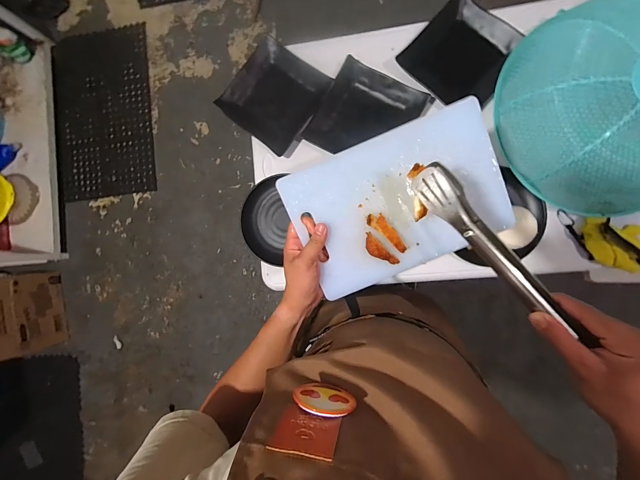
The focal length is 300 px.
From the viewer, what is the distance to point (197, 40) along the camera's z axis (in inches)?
58.94

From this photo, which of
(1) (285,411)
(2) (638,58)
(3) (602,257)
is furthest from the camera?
(3) (602,257)

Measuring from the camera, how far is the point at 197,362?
4.859 feet

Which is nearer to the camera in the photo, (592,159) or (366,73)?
(592,159)

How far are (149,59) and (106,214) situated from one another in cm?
80.7

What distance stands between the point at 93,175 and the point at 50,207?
1.038 feet

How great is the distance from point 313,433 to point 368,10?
1.777 metres

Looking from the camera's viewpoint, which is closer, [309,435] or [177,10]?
[309,435]

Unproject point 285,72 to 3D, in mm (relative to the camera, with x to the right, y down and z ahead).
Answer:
(-86, -417, 757)

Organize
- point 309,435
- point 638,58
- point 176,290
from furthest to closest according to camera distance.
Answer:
point 176,290 → point 638,58 → point 309,435

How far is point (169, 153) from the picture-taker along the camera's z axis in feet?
4.942

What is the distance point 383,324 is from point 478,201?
22.6 centimetres

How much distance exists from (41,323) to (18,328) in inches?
4.09

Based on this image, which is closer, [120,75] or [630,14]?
[630,14]

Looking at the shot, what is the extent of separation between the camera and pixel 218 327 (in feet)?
4.828

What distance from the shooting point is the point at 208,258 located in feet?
4.916

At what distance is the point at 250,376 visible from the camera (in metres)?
0.431

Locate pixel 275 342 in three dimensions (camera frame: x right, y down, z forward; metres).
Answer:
(-0.066, 0.149, 0.444)

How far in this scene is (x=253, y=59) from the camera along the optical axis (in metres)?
0.748

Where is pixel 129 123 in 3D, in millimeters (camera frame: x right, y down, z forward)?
(-962, -588, 1534)

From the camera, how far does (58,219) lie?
1492 mm

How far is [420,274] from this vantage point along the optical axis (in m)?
0.717

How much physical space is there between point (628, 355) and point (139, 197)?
69.33 inches
